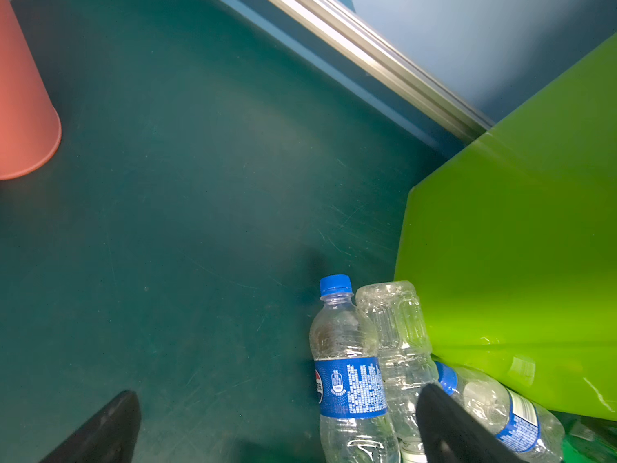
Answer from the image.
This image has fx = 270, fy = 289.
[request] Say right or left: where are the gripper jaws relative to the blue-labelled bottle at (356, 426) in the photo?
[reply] left
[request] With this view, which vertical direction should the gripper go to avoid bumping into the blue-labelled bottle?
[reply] up
